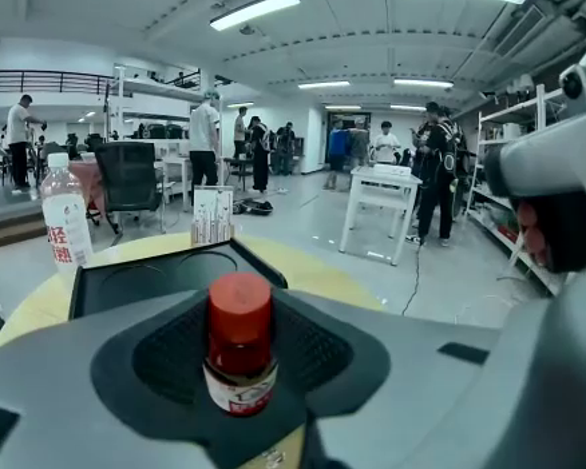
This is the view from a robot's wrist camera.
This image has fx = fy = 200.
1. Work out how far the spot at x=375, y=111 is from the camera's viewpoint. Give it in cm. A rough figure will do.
535 centimeters
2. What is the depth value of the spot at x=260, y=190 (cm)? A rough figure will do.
394 centimeters
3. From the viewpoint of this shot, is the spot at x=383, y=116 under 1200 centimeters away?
yes
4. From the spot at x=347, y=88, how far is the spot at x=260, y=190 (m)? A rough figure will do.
3.83 meters
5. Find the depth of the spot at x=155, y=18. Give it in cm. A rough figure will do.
133 centimeters
